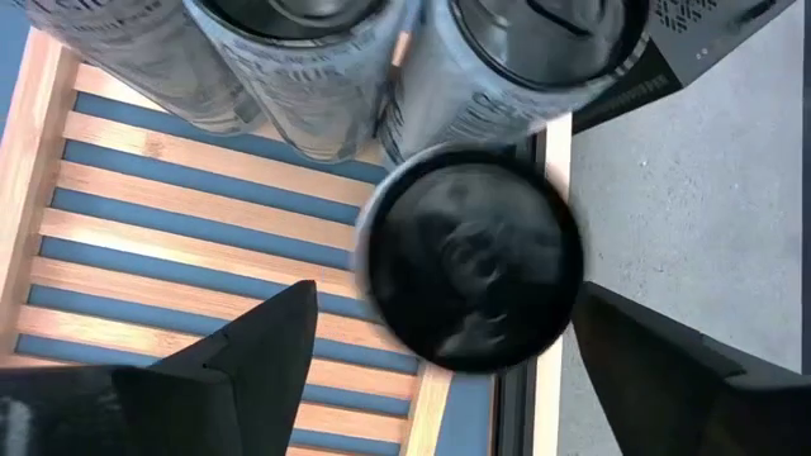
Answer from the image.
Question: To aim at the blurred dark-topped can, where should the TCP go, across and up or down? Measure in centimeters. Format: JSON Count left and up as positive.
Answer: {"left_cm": -0.4, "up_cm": 1.6}

